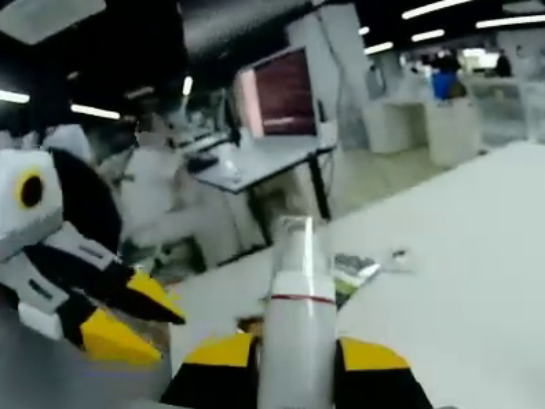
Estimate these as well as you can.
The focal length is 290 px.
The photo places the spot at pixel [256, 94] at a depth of 803 millimetres.
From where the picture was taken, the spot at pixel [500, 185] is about 510 millimetres away.
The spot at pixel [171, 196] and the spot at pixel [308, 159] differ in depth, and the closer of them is the spot at pixel [308, 159].
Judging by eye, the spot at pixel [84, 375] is 309 millimetres from the camera.
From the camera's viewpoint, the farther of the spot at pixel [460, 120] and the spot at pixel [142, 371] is the spot at pixel [460, 120].
